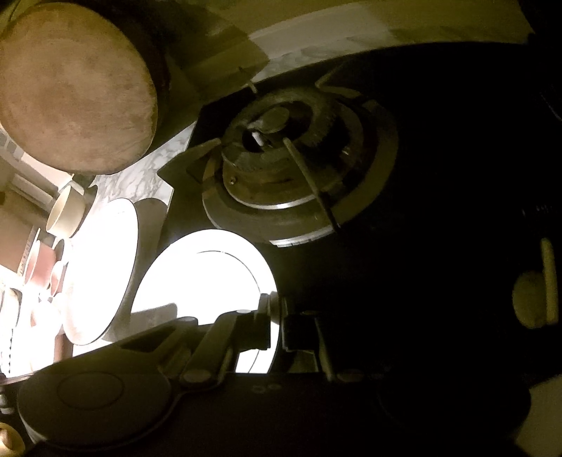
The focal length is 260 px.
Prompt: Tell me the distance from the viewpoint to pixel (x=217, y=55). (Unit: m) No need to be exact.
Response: 0.37

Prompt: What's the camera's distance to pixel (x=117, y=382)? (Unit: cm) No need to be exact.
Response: 5

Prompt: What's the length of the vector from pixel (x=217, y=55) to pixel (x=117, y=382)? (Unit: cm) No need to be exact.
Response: 49

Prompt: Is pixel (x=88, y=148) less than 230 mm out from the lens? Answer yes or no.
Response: No.

